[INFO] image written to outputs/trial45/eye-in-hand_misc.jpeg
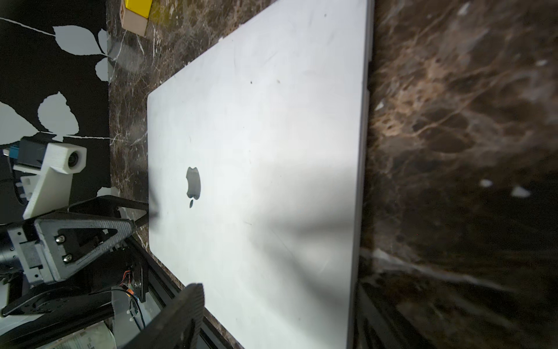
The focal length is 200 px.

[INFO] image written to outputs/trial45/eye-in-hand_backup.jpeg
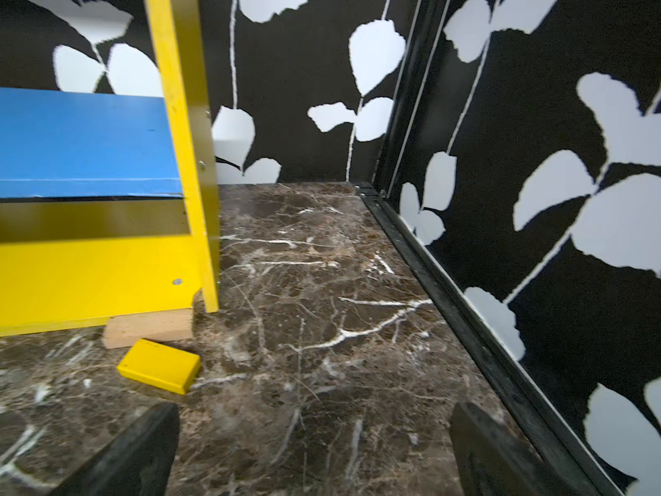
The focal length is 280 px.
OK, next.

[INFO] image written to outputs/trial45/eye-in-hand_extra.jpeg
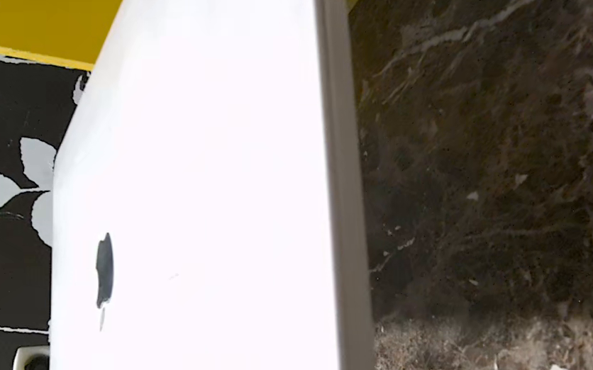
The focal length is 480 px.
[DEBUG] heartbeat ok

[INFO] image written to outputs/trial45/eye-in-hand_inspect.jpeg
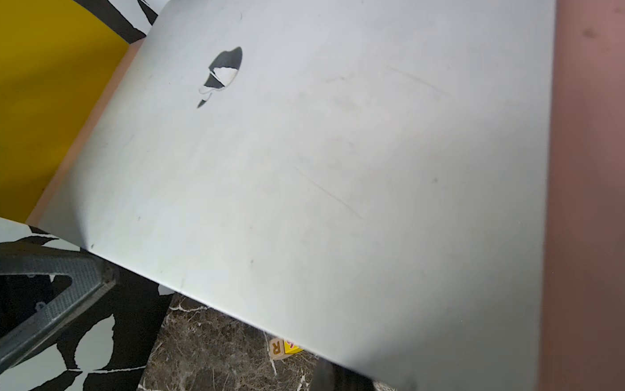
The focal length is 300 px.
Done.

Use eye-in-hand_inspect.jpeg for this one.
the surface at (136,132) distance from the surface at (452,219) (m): 0.213
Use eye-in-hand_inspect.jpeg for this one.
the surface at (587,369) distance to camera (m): 0.058
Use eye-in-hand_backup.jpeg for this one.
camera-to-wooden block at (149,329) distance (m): 0.246
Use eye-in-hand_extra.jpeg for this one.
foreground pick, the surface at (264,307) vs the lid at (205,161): surface at (264,307)
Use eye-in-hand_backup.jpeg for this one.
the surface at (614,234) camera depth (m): 0.284
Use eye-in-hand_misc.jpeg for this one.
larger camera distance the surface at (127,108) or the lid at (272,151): surface at (127,108)
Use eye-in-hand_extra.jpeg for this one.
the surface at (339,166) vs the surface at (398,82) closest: surface at (339,166)
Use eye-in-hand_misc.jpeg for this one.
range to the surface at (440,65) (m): 0.075
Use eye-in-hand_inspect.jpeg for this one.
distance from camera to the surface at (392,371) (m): 0.076
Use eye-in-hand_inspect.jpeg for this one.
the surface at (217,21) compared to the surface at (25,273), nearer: surface at (25,273)
